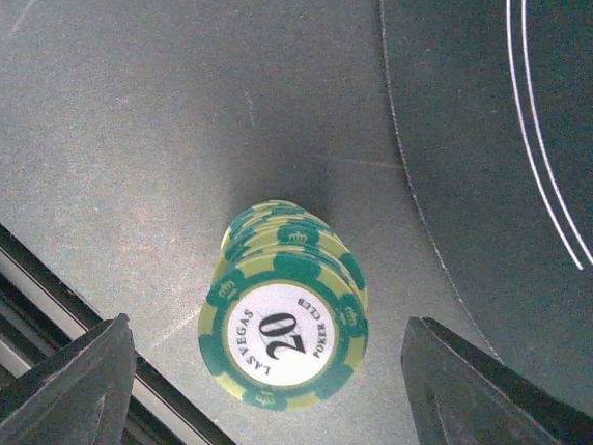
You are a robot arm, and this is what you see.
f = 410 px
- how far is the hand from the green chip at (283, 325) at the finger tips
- The separation between the fingertips and the green chip at (283, 325) measures 0.006 meters.
